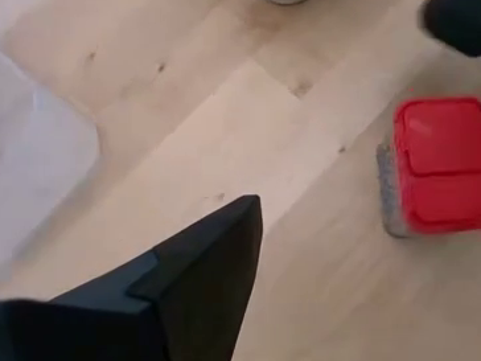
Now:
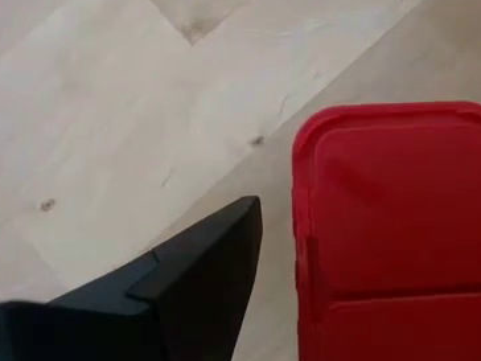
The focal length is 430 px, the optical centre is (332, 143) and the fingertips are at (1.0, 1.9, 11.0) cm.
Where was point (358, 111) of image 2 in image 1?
[425, 98]
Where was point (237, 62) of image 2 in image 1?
[325, 106]
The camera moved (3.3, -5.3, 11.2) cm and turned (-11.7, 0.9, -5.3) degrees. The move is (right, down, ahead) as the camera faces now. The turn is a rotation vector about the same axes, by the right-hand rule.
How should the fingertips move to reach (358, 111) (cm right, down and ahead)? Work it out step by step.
Same point in image 1: (425, 98)
Lens distortion: small
With the camera's turn undone = (425, 98) rotated by (11.7, -0.9, 5.3) degrees = (430, 15)
Shift in y = 15 − 111 = -96 px
Pixels from centre = 15 − 143 = -128 px
Depth = (focal length × move down − pixels from centre × move ahead) / shift = (430 × (-5.3) − (-128) × 11.2) / (-96) = (-2279 − (-1433.6)) / (-96) = -845.4 / (-96) = 8.8 cm
Right of the camera = (x − centre x) × depth / focal length = (358 − 332) × 8.8 / 430 = 0.5 cm
Down from the camera = (y − centre y) × depth / focal length = (111 − 143) × 8.8 / 430 = -0.7 cm
Offset = (right, down, depth) − fingertips = (0.5, -0.7, 8.8) − (1.0, 1.9, 11.0) = (-0.5, -2.6, -2.2) cm
Would the fingertips close on that exact spot? no
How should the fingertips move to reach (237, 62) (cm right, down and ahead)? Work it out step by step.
Same point in image 1: (325, 106)
Lens distortion: small
With the camera's turn undone = (325, 106) rotated by (11.7, -0.9, 5.3) degrees = (326, 14)
Shift in x = 326 − 237 = 89 px
Pixels from centre = 326 − 332 = -6 px
Depth = (focal length × move right − pixels from centre × move ahead) / shift = (430 × 3.3 − (-6) × 11.2) / 89 = (1419 − (-67.2)) / 89 = 1486.2 / 89 = 16.7 cm
Right of the camera = (x − centre x) × depth / focal length = (237 − 332) × 16.7 / 430 = -3.7 cm
Down from the camera = (y − centre y) × depth / focal length = (62 − 143) × 16.7 / 430 = -3.1 cm
Offset = (right, down, depth) − fingertips = (-3.7, -3.1, 16.7) − (1.0, 1.9, 11.0) = (-4.7, -5.0, 5.7) cm
Would the fingertips close on that exact spot? no
